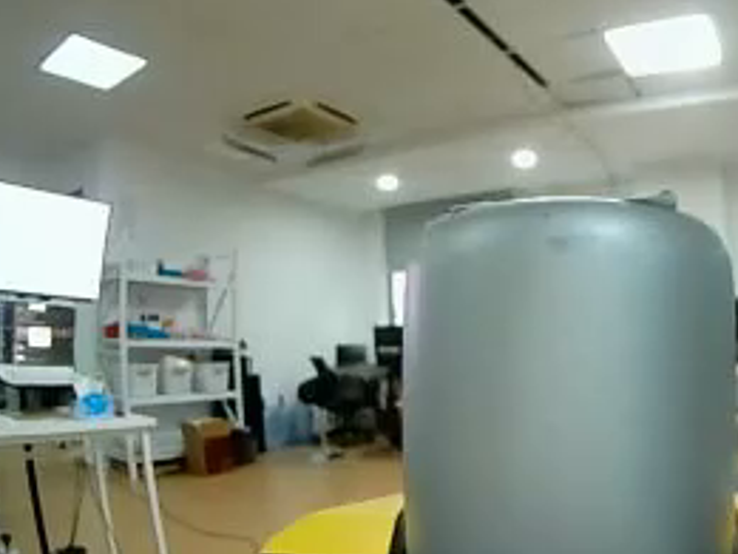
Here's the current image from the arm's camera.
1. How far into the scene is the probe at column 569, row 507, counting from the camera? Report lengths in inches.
It's about 2.8 inches away.
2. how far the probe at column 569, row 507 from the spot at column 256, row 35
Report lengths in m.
That's roughly 3.480 metres.
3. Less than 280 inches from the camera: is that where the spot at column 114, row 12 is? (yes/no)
yes
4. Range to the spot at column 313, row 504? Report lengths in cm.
It's 353.5 centimetres away.
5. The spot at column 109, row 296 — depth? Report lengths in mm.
That's 4531 millimetres.
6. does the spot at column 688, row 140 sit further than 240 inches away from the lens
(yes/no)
no
